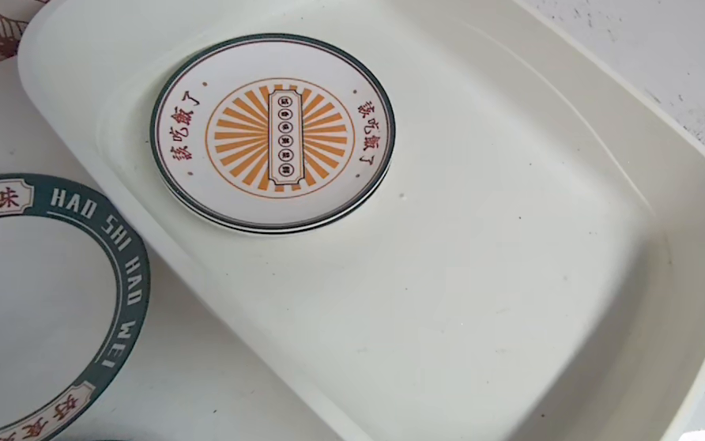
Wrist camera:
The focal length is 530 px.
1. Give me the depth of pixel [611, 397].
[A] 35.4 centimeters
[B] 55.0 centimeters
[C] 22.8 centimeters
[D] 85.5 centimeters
A
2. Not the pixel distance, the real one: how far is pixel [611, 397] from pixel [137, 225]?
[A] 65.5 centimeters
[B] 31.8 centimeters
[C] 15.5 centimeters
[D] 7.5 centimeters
B
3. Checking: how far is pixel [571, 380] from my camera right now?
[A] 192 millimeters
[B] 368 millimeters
B
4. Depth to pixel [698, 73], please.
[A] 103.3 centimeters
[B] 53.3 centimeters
B
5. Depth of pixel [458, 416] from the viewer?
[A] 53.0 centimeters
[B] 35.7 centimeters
B
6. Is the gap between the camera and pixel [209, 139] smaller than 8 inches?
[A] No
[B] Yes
A
